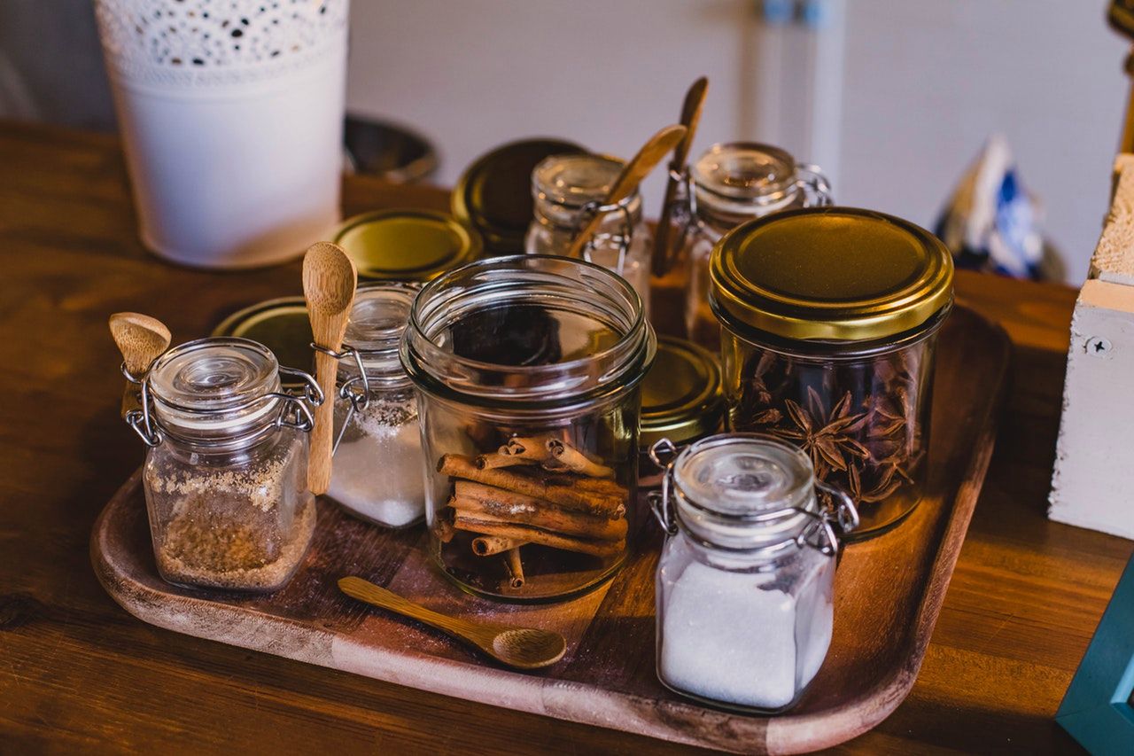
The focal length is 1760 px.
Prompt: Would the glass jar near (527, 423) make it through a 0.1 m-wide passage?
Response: yes

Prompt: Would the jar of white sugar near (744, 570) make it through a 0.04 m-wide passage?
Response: no

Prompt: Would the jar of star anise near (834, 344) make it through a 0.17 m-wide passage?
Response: yes

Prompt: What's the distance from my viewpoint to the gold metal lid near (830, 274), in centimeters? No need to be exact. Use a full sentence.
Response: The distance between the lens and the gold metal lid near (830, 274) is 64 cm.

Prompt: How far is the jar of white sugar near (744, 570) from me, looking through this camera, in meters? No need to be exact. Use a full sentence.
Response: The depth of the jar of white sugar near (744, 570) is 0.58 m.

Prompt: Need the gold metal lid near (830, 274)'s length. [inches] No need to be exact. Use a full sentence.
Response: Along its longest axis, the gold metal lid near (830, 274) measures 3 in.

